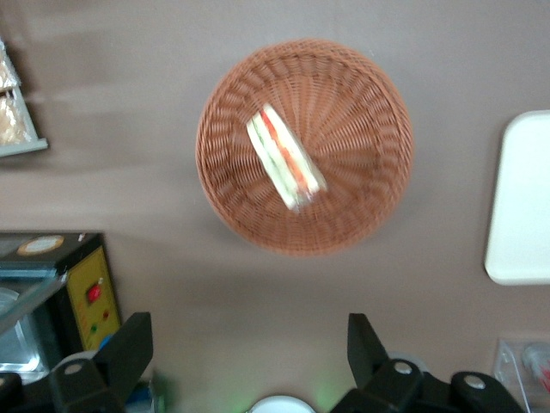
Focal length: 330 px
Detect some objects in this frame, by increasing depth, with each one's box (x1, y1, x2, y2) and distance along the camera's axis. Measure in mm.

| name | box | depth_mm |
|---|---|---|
| clear plastic package | [247, 104, 327, 212] | 402 |
| brown wicker basket | [196, 40, 413, 256] | 470 |
| white tray | [486, 110, 550, 285] | 529 |
| clear plastic container | [0, 287, 48, 383] | 550 |
| clear plastic package | [493, 338, 550, 413] | 595 |

